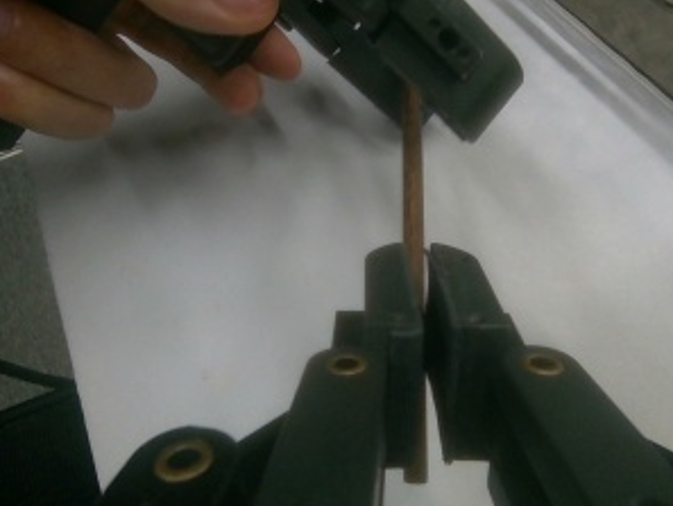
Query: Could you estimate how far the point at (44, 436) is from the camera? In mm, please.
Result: around 280 mm
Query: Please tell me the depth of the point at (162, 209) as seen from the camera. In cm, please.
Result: around 18.3 cm
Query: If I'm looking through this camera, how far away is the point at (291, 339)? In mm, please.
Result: around 156 mm
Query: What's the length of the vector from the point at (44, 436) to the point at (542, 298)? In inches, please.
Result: around 10.7 in
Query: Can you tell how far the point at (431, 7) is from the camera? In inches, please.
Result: around 4.6 in
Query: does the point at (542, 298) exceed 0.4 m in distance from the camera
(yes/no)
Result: no
